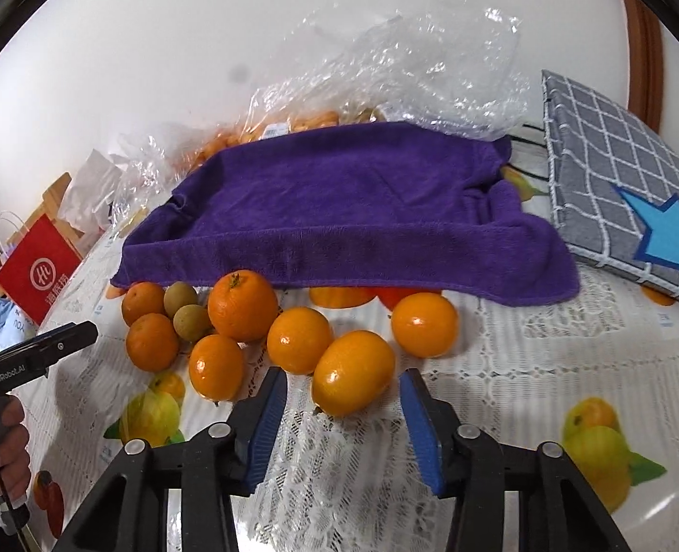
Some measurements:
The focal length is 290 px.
please estimate depth for the purple towel seen at [347, 214] 23.2 cm.
the camera and the fruits seen at [290, 329] less than 7.1 cm apart? Nope.
I'd like the distance from the camera to the table seen at [527, 357]. 12.5 cm.
Depth-wise, which is further back, pixel [300, 75] or pixel [267, 421]? Pixel [300, 75].
Calculate the distance from pixel [132, 133] to the purple towel seen at [347, 214]. 38.2 cm.
Depth of pixel [354, 221] from the viewer? 22.3 cm.
Report the depth value at pixel [250, 309]. 15.3 cm.
I want to know how far pixel [196, 149] is from the camera. 41.0 cm.
